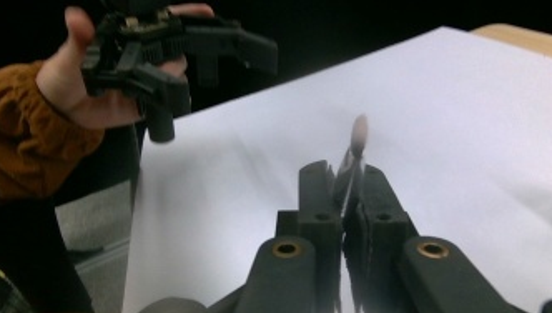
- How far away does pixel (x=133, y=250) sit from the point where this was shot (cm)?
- It's about 32.8cm away.
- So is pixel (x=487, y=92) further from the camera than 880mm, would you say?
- No
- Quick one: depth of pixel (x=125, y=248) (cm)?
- Around 130.2cm.
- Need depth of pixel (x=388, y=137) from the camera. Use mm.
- That's 361mm.
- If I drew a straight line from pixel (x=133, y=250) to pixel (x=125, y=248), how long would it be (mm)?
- Around 1080mm.
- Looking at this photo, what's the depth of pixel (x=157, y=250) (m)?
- About 0.319m.
